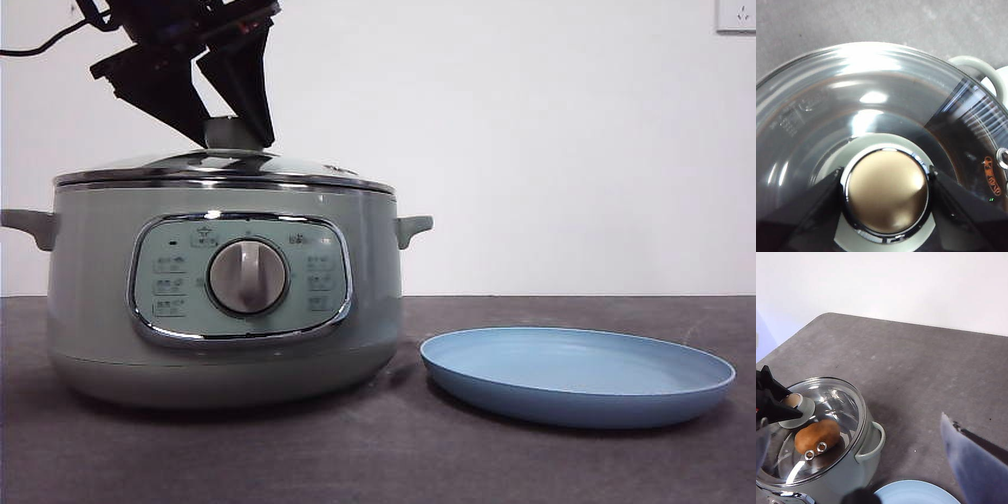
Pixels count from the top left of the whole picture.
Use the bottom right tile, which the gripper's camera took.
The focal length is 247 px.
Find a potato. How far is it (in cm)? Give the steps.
Pixel: (817, 436)
Edge pixels: (795, 448), (839, 427)
Span in pixels = sqrt((839 - 795)^2 + (448 - 427)^2) = 49 px
Physical span: about 9.3 cm
Depth = focal length * physical span / span in pixels = 247 * 9.3 / 49 = 46.9 cm
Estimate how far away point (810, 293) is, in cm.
110.3
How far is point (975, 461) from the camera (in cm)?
10.2
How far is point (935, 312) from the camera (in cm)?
77.7
